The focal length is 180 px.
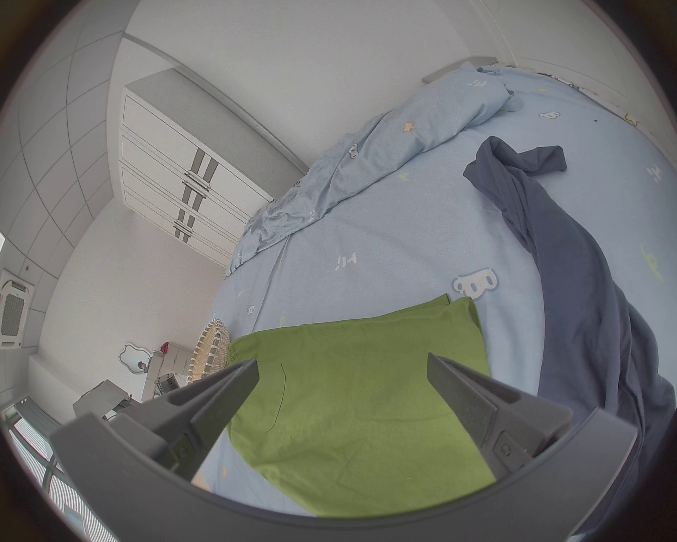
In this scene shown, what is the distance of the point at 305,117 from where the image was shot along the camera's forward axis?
111.4 centimetres

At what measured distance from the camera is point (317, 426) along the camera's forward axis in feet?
0.65

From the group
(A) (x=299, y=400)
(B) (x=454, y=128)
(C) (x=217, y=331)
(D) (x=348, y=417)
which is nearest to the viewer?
(D) (x=348, y=417)

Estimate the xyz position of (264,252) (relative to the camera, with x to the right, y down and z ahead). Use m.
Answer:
(-0.323, -0.088, 0.776)

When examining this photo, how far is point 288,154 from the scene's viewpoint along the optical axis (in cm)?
137.1

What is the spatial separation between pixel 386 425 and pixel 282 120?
1737 millimetres

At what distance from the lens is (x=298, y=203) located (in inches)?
23.78

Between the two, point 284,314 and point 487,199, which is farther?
point 284,314

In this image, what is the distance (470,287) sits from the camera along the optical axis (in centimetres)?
17.8

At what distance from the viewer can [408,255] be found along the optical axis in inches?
10.30

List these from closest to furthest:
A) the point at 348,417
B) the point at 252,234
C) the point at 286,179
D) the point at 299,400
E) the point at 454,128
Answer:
the point at 348,417, the point at 299,400, the point at 454,128, the point at 252,234, the point at 286,179

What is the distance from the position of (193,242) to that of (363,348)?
8.147 ft

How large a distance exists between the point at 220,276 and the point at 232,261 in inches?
65.77

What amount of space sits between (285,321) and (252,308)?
0.23 meters

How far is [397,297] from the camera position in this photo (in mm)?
239

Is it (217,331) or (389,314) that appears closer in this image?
(389,314)

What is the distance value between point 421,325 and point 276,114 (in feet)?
5.47

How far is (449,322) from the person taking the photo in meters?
0.18

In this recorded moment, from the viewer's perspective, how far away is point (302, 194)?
0.61 meters

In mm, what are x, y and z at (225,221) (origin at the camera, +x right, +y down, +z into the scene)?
(-1037, -466, 1489)

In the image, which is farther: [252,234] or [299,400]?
[252,234]

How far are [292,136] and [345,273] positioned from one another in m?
1.48

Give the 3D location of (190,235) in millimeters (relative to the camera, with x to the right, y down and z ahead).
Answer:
(-1710, -425, 1754)
